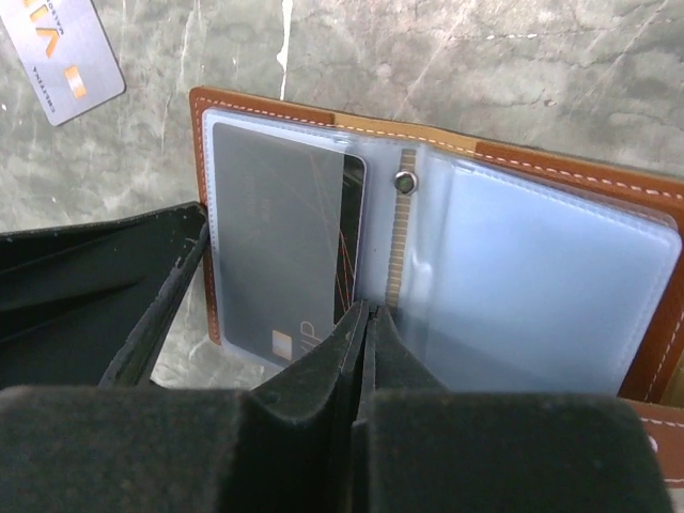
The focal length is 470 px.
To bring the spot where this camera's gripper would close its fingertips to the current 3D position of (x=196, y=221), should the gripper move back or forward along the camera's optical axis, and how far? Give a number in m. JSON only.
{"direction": "forward", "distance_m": 0.021}

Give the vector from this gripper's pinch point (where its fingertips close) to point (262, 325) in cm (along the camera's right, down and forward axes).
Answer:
(-3.8, 0.7, 2.5)

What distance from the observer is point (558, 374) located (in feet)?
0.392

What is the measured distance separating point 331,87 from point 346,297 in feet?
0.210

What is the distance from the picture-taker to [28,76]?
204 millimetres

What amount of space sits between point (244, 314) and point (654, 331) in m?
0.133

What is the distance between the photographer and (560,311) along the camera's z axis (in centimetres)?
11.3

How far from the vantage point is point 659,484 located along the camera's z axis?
2.8cm

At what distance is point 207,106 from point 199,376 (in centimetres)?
12.9

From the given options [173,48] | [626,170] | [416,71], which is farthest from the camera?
[173,48]

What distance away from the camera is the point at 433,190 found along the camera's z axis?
122 mm

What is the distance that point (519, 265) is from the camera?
0.376 feet

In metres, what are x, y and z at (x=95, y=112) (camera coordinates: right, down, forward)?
(-0.097, -0.057, 0.193)

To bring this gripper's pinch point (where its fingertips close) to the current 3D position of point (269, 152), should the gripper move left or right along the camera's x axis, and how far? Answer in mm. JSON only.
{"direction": "left", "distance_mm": 30}

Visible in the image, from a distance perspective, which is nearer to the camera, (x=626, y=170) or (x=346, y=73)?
(x=626, y=170)

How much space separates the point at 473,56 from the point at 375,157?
0.118ft

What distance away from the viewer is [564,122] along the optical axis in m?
0.107

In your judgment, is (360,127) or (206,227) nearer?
(360,127)

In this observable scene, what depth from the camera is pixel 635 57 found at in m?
0.095

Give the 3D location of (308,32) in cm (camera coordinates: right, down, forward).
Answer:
(-0.9, -6.4, 13.4)

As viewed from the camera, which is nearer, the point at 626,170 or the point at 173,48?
the point at 626,170

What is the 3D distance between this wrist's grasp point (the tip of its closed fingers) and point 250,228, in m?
0.048

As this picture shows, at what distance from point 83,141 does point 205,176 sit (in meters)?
0.078

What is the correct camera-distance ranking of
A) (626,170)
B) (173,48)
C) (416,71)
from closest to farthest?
(626,170), (416,71), (173,48)

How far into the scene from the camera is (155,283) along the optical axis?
15.3cm

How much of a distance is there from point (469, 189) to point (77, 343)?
11.6cm

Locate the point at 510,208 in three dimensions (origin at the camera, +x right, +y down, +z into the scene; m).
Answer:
(0.042, -0.012, 0.111)
